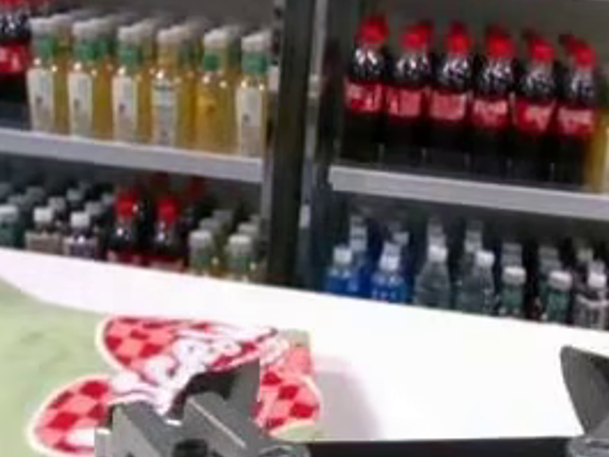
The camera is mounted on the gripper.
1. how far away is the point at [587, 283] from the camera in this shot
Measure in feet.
4.1
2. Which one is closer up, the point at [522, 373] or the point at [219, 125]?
point at [522, 373]
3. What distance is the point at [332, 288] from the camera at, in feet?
4.4
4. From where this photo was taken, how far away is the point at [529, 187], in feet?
4.0
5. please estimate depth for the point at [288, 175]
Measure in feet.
4.0
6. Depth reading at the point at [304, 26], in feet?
3.8
